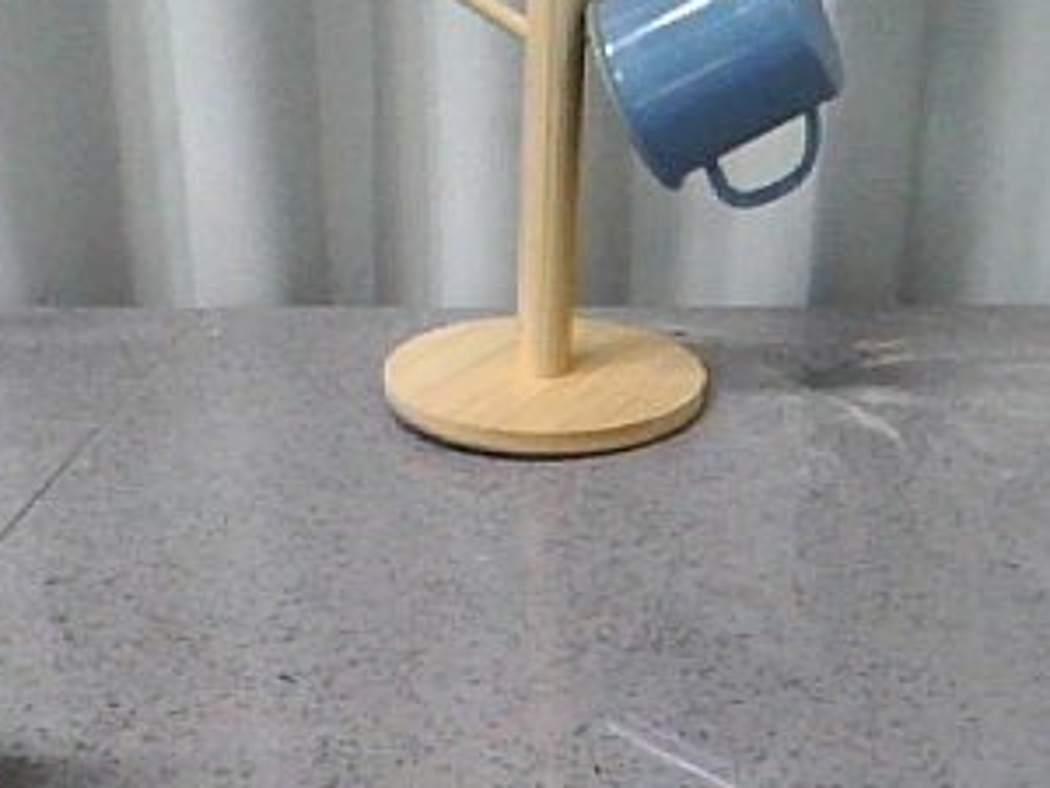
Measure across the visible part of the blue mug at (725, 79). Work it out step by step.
True span ~ 7.4 cm
Edge pixels: (627, 129), (830, 27)
Apparent span = sqrt((830 - 627)**2 + (129 - 27)**2) = 227 px
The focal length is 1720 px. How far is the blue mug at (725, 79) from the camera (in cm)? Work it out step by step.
Depth = focal length * true span / apparent span = 1720 * 7.4 / 227 = 56.1 cm
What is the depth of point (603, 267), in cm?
81.4
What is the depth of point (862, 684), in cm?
47.4
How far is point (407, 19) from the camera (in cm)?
77.4
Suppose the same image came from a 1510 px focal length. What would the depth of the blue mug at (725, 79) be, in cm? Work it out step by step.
Depth = focal length * true span / apparent span = 1510 * 7.4 / 227 = 49.2 cm
